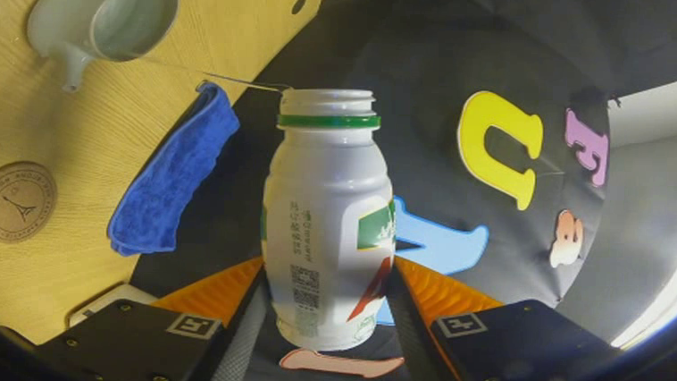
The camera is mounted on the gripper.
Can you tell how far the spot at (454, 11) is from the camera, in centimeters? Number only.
66.5
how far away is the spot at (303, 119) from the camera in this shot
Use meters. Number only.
0.097
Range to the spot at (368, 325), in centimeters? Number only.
13.3
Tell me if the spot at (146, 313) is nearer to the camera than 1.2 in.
no
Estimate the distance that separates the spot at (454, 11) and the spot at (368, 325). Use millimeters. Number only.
915
